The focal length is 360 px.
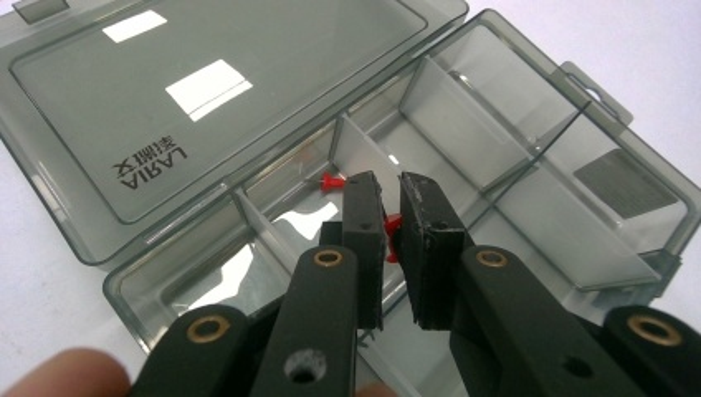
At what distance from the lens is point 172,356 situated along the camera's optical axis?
0.053 m

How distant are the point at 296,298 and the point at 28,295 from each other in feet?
0.453

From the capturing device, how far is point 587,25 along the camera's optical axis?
9.41 inches

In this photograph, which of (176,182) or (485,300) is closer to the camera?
(485,300)

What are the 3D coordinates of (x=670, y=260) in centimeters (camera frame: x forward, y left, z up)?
(14.0, -12.6, -2.4)

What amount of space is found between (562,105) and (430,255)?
0.446ft

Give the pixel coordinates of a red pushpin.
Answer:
(394, 222)

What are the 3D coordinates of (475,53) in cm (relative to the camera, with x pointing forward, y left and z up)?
(18.8, -6.6, 7.6)

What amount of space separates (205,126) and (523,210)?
6.09 inches

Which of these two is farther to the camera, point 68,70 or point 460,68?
point 460,68

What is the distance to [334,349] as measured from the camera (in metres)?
0.051

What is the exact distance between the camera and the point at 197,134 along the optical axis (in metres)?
0.168

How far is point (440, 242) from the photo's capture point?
0.078 metres

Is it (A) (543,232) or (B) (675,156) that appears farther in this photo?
(B) (675,156)

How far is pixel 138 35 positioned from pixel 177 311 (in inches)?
5.47

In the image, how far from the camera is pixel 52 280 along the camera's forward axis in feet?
0.458

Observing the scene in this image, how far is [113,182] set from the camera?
0.468 feet

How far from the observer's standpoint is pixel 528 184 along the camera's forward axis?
0.506 ft
